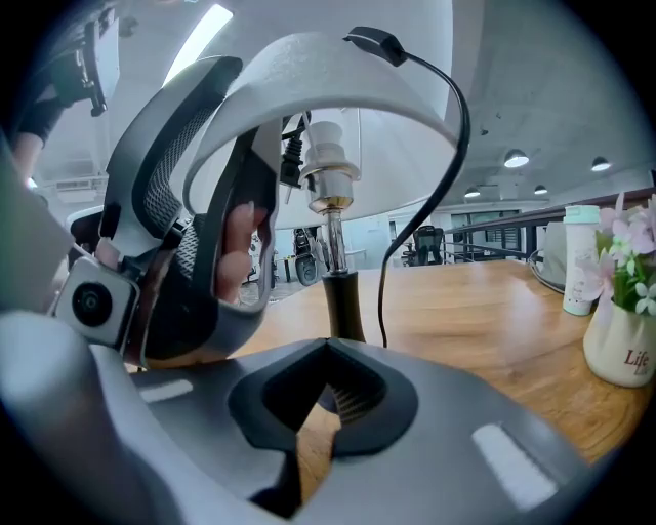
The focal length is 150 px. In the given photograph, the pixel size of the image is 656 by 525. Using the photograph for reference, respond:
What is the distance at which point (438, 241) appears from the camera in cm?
218.2

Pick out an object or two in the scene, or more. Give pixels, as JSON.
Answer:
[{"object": "dark brown lamp stem", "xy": [343, 303]}]

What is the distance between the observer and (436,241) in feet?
7.181
